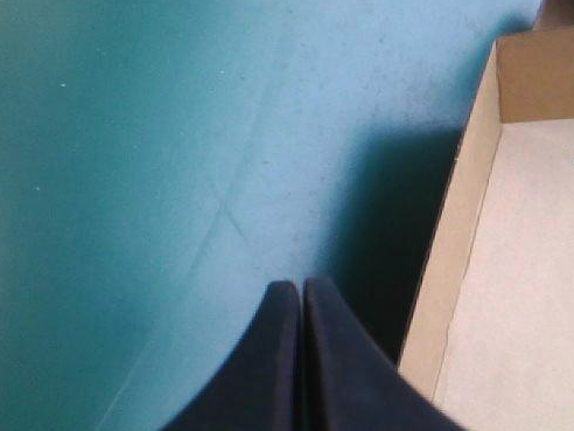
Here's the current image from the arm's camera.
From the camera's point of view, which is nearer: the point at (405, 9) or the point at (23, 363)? point at (23, 363)
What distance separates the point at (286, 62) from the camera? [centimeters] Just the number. 34.9
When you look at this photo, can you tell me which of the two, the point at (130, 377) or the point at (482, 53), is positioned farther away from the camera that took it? point at (482, 53)
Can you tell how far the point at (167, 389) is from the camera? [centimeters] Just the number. 30.6
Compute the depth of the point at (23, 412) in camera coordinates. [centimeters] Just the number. 28.1
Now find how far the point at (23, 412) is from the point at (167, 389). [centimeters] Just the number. 6.6
